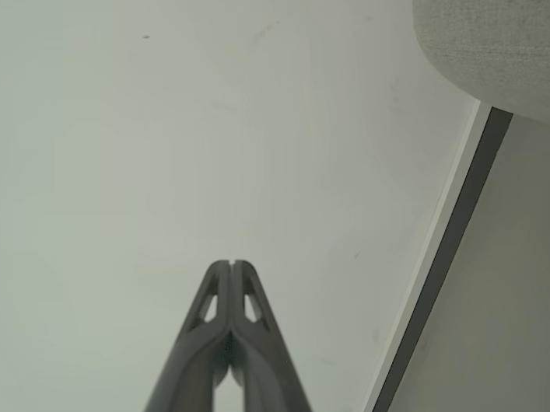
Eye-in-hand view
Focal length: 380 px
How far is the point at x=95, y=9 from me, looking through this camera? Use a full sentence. The picture puts the point at x=95, y=9 at a depth of 0.538 m.
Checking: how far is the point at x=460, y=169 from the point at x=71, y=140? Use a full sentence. The distance from the point at x=460, y=169 to the point at x=71, y=140 is 0.654 m.
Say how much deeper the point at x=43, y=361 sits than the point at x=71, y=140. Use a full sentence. Along the depth axis, the point at x=43, y=361 lies beyond the point at x=71, y=140 by 0.140 m.
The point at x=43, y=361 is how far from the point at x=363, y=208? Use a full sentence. The distance from the point at x=363, y=208 to the point at x=43, y=361 is 0.735 m.
